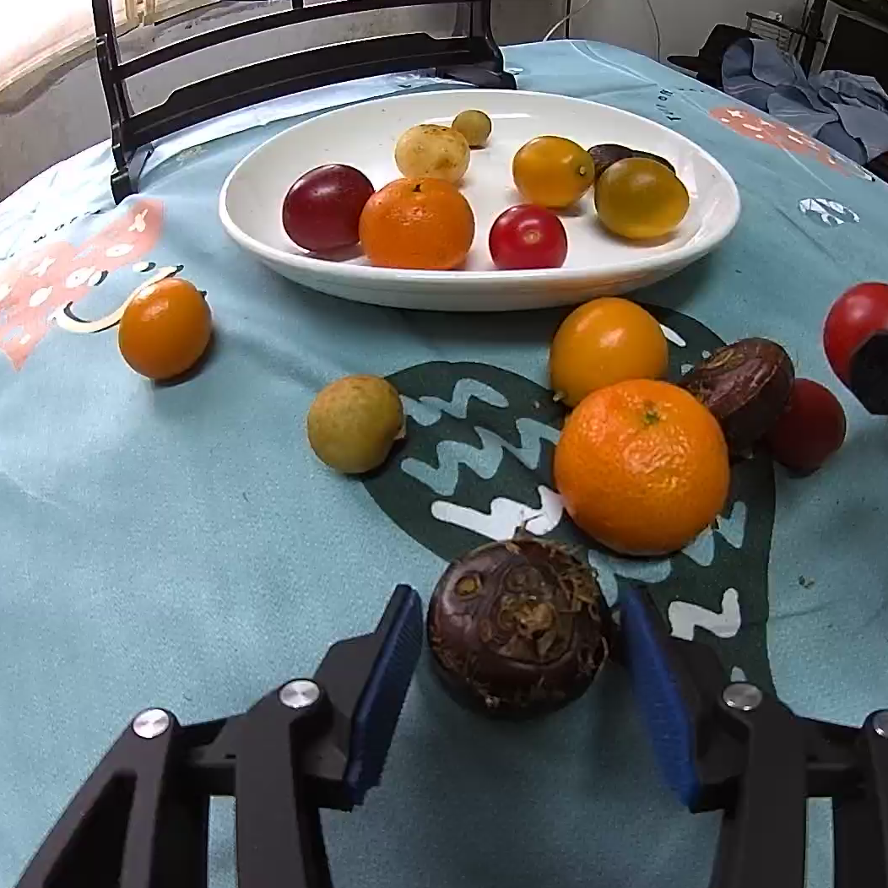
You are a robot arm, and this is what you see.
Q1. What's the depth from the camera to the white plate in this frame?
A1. Approx. 27.3 cm

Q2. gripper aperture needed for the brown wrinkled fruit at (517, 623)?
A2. Approx. 3.9 cm

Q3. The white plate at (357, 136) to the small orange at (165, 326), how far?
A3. Approx. 20.3 cm

